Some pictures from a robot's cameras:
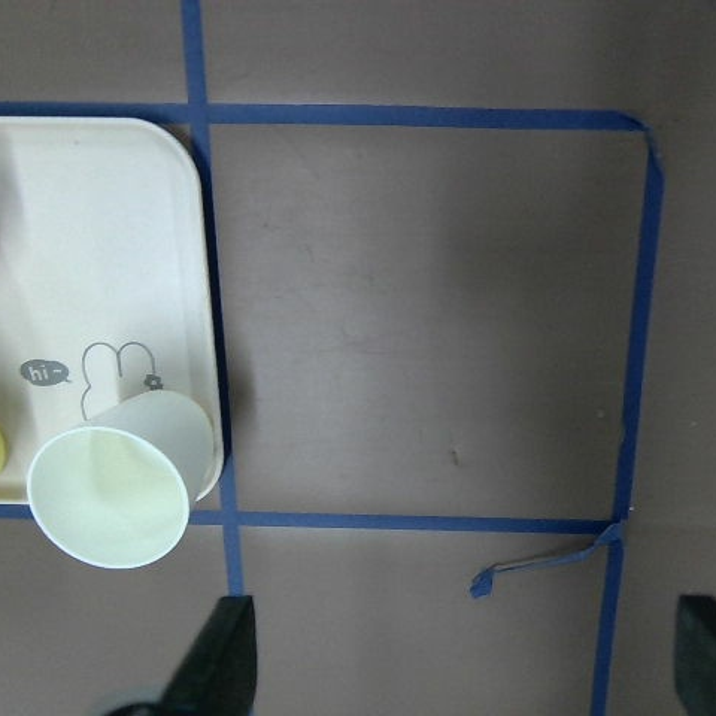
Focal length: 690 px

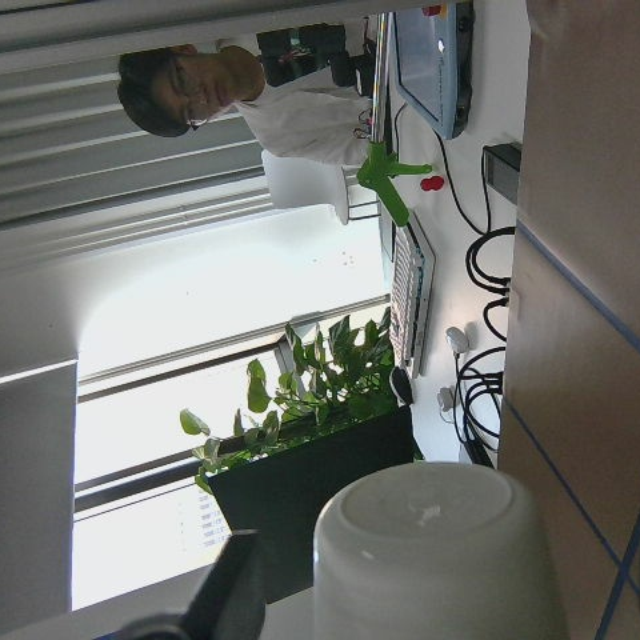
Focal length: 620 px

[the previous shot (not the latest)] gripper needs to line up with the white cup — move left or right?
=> left
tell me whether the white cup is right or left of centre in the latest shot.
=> right
